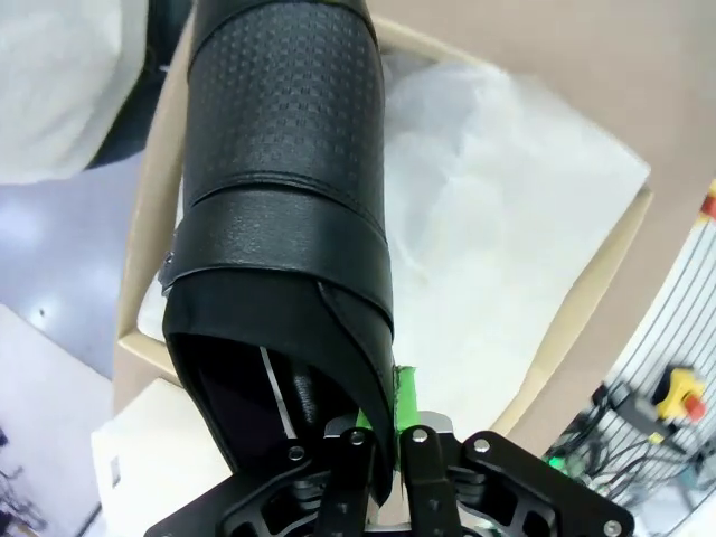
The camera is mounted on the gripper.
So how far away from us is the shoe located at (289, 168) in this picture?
~111 mm
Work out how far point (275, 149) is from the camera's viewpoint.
~111 mm
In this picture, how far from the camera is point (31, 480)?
~2467 mm
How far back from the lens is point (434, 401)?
~378 mm
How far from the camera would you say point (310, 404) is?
~154 mm
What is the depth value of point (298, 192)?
~110 mm
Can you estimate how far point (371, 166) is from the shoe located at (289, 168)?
~32 mm
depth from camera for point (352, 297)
~113 mm
